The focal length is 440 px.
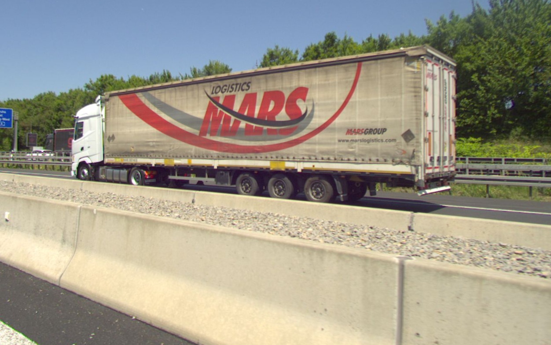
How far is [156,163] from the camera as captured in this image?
54.1ft

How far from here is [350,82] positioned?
11753 mm

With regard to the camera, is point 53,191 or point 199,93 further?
point 199,93

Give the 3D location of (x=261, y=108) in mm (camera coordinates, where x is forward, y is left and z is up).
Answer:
(13498, 456, 1916)

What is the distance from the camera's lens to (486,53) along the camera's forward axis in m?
9.82

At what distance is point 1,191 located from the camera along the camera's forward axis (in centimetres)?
869

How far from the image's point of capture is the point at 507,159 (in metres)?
9.78

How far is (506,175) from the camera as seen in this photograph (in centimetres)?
983

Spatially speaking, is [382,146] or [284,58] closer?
[382,146]

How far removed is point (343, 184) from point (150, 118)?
8402mm

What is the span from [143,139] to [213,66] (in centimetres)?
4658

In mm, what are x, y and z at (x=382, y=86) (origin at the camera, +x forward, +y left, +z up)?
(11248, -2679, 2126)

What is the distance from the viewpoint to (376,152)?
11.4 metres

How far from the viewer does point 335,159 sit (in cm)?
1209

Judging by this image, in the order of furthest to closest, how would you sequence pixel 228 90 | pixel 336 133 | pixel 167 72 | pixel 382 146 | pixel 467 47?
pixel 167 72 > pixel 467 47 > pixel 228 90 > pixel 336 133 > pixel 382 146

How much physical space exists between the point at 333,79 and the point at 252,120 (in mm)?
2968

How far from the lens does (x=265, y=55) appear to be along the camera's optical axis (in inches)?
2133

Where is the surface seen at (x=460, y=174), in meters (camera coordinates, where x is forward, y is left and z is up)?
(10.37, -4.12, -0.03)

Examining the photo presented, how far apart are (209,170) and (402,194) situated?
20.9 ft

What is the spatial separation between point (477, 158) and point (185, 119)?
371 inches

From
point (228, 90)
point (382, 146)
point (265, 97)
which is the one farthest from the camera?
point (228, 90)

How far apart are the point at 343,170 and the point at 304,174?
1250 millimetres

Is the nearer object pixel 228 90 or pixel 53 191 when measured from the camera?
pixel 53 191
